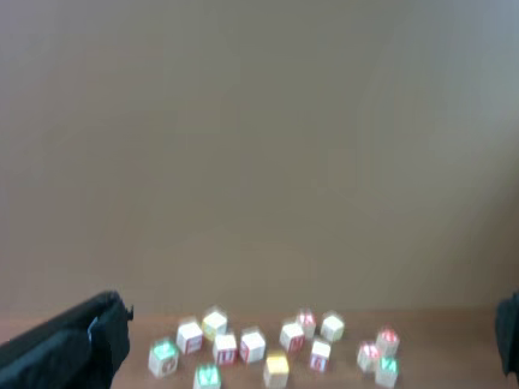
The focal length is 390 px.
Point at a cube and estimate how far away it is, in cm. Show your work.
Location: (251, 340)
Opposite edges: (252, 328), (252, 361)
Span in pixels = 361 − 328 = 33 px
True span ≈ 5.1 cm
Distance from the camera = focal length × true span ÷ span in pixels = 390 × 5.1 ÷ 33 = 60.3 cm
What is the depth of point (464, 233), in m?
0.876
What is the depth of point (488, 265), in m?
0.935
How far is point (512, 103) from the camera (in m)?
0.809
